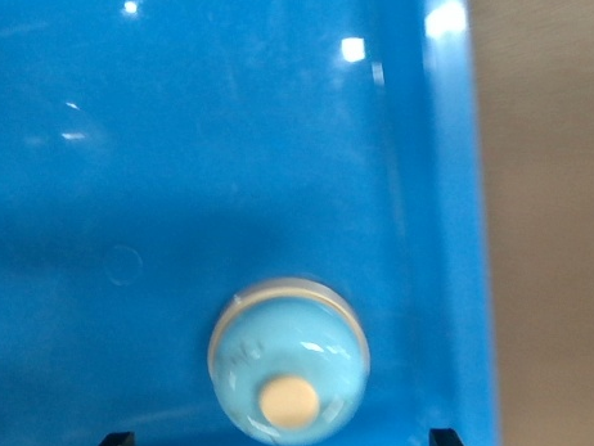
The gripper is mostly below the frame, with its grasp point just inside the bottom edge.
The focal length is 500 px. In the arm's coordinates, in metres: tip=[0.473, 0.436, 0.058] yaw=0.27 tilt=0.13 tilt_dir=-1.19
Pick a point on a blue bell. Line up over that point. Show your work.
Blue bell: at (288, 360)
Spot straight below the gripper: (284, 414)
Offset right in the picture ≈ 0.002 m
Offset up in the picture ≈ 0.019 m
Picture right, in the arm's axes = (cos(yaw), sin(yaw)) = (cos(0.27), sin(0.27)) = (0.964, 0.267)
Picture up, in the arm's axes = (-sin(yaw), cos(yaw)) = (-0.267, 0.964)
Move = offset right × picture right + offset up × picture up = 0.002 × (0.964, 0.267) + 0.019 × (-0.267, 0.964) = (-0.003, 0.019) m
Goal = tip + move = (0.473, 0.436) + (-0.003, 0.019) = (0.470, 0.455) m
Distance to move = √((-0.003)² + 0.019²) = 0.019 m
Already lined up (within 0.02 m)? 0.019 < 0.02, so yes
